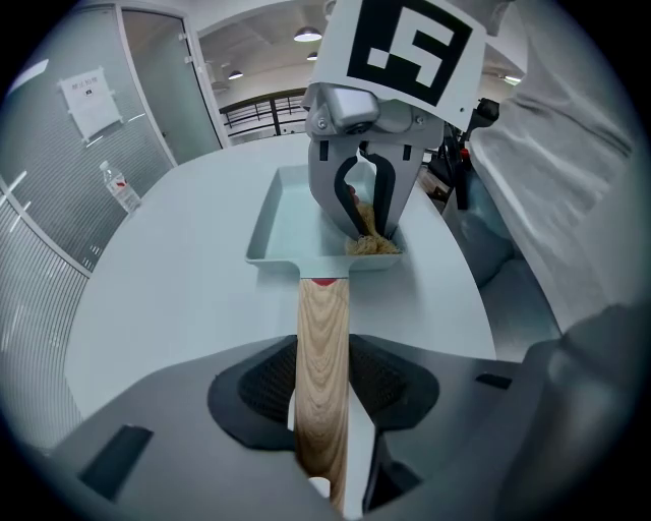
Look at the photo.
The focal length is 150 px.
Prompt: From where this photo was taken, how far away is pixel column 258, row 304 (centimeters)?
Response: 15.4

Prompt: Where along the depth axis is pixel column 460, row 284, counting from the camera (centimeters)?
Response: 15.1

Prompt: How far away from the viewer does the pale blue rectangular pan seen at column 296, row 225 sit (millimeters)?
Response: 211

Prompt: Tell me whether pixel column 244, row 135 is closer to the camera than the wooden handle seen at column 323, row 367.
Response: nope

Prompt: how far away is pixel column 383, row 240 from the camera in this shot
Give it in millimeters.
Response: 151

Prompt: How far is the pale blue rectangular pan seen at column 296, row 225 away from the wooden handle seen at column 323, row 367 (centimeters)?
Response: 17.6

